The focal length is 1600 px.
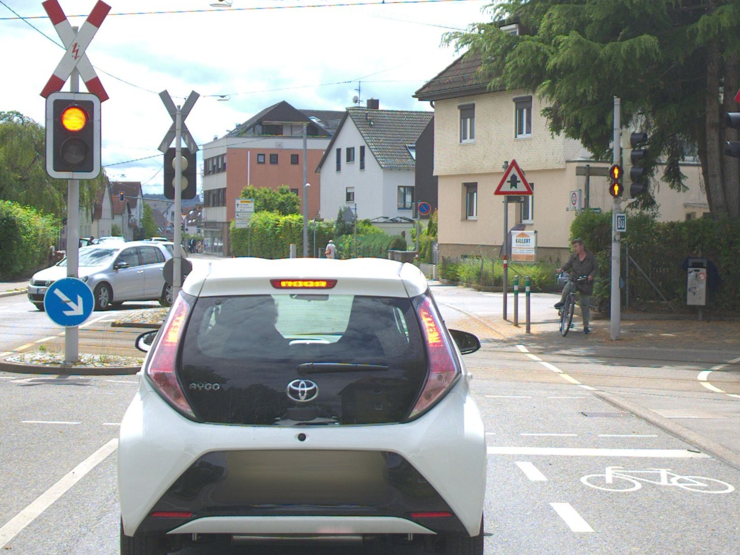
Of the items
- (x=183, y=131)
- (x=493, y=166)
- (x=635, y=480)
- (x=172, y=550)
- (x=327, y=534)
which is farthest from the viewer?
(x=493, y=166)

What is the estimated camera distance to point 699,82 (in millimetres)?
30143

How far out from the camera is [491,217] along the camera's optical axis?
189 feet

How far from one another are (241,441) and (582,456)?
5912 mm

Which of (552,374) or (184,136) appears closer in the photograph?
(552,374)

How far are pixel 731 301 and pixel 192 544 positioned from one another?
2399 centimetres

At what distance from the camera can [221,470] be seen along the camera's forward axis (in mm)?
6652

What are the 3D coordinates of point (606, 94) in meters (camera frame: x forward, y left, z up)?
(30.51, -4.49, 3.47)

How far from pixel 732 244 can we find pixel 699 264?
2.39 feet

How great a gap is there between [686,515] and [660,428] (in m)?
5.38

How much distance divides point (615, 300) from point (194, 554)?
24.2 m

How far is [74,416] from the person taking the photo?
1427 cm

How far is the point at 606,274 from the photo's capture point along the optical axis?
2799cm

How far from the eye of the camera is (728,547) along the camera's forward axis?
27.7ft

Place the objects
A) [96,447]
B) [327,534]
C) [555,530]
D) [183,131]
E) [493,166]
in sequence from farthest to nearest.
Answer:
[493,166] > [183,131] > [96,447] > [555,530] > [327,534]

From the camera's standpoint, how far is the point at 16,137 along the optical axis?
73.6 metres

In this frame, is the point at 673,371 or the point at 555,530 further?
the point at 673,371

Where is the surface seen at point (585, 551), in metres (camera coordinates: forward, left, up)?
(8.21, -1.10, -1.40)

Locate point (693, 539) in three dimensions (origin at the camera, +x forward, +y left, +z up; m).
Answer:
(8.64, -1.74, -1.40)

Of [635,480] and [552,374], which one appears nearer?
[635,480]

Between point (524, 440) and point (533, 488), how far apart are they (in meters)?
3.01

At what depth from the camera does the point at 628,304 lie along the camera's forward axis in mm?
26705

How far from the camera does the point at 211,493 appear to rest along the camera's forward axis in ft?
21.9
